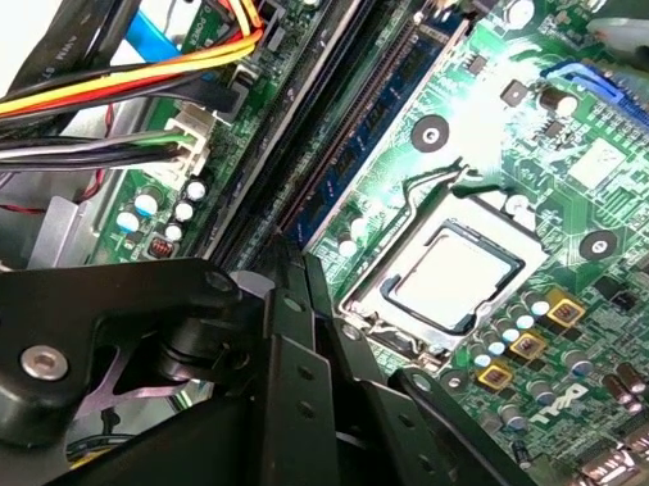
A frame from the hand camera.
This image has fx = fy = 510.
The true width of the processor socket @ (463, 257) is 2.2 inches.
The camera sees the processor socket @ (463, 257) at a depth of 7.0 inches.
